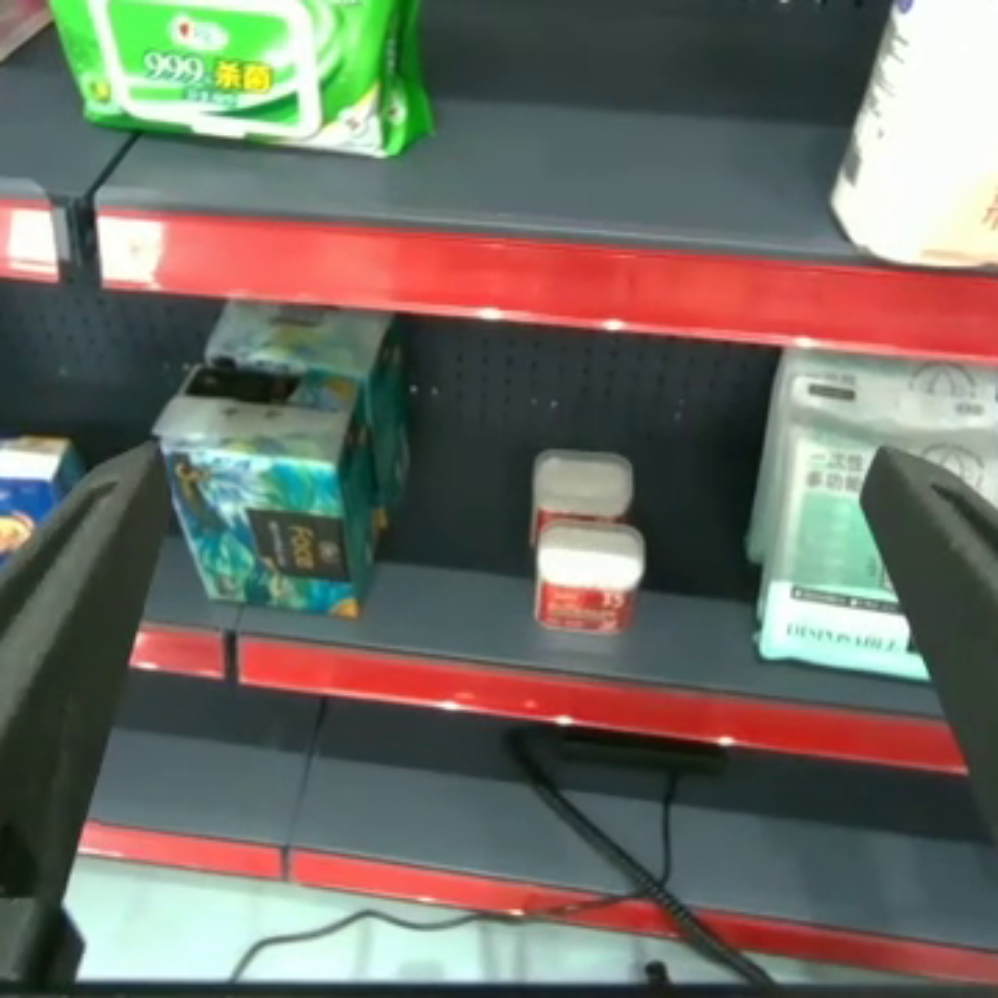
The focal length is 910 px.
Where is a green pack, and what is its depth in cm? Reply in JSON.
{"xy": [267, 70], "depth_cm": 44.5}
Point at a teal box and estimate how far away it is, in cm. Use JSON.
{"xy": [261, 433], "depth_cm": 62.2}
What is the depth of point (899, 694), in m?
0.714
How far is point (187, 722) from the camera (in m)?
1.043
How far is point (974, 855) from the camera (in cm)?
100.4
